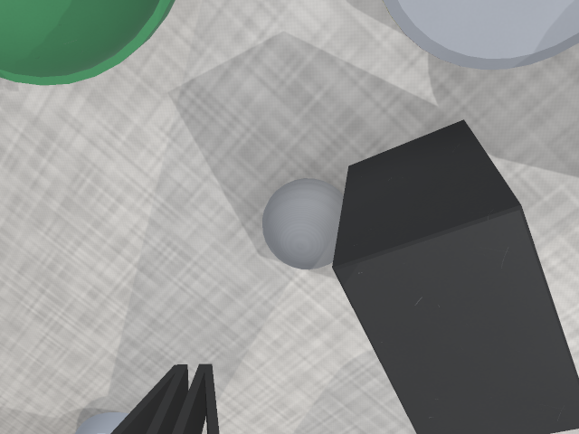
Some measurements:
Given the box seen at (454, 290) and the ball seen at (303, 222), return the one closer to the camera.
That would be the box.
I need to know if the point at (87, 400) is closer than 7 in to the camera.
No.
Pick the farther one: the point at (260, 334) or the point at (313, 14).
The point at (260, 334) is the farther one.
